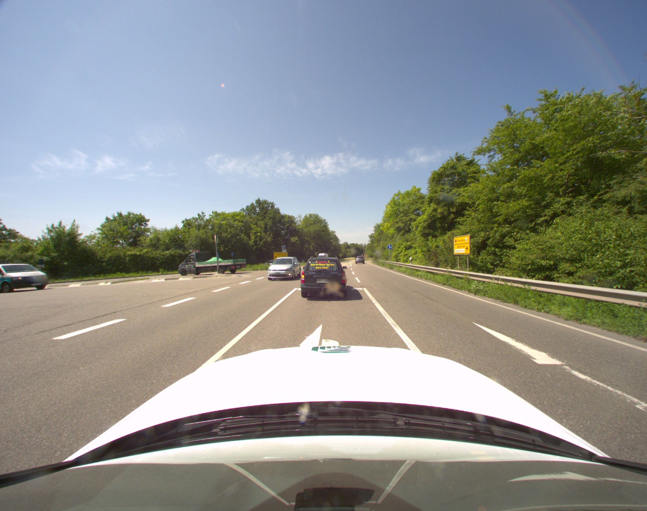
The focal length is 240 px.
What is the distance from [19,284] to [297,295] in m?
20.9

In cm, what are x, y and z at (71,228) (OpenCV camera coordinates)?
(-3240, -319, 3060)

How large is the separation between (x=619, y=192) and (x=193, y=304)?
12629mm

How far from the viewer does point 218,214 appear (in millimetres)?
48997

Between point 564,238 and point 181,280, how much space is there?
21.4 metres

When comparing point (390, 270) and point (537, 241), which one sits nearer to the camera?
point (537, 241)

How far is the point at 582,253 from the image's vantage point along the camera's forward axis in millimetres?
7470

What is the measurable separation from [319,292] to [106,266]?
37.7 metres

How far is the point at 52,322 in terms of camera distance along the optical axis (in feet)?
19.0

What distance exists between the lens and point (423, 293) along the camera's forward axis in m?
9.29

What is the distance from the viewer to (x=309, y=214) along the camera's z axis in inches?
3100

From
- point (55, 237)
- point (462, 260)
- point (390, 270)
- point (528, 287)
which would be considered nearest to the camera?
point (528, 287)

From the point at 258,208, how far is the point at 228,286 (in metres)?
47.7

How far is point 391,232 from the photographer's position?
135ft

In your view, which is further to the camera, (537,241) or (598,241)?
(537,241)

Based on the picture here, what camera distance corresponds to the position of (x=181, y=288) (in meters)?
11.7

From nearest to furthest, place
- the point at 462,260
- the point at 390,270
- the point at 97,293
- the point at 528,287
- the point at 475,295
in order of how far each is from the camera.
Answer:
1. the point at 528,287
2. the point at 475,295
3. the point at 97,293
4. the point at 462,260
5. the point at 390,270

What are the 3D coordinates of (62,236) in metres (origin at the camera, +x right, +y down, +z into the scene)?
(-34.03, -2.17, 30.99)

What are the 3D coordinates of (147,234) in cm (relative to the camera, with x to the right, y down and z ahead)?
(-3290, -349, 4402)

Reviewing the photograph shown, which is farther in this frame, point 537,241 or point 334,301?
point 537,241

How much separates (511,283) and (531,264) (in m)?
2.75

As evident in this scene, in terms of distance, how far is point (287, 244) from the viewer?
207 ft

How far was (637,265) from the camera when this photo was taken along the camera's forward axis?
6.30 metres
